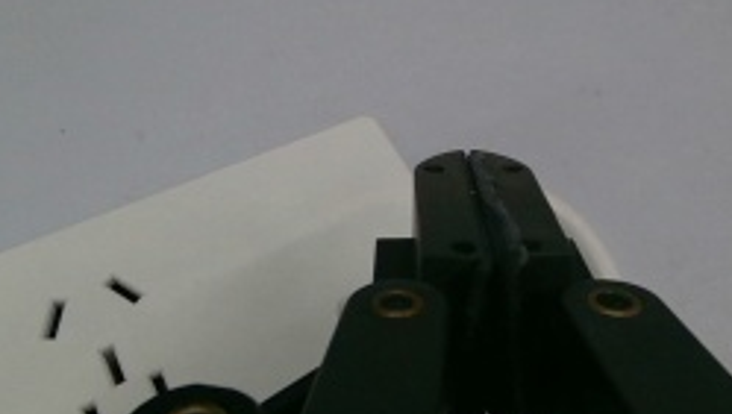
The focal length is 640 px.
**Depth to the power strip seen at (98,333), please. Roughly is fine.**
~13 cm.

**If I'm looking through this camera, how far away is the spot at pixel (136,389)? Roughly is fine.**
~13 cm.

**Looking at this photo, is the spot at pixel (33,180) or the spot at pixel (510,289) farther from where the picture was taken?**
The spot at pixel (33,180).

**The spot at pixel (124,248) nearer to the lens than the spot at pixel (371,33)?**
Yes.

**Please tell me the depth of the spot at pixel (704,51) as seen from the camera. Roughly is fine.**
~22 cm.

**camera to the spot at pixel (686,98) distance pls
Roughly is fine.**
~21 cm.

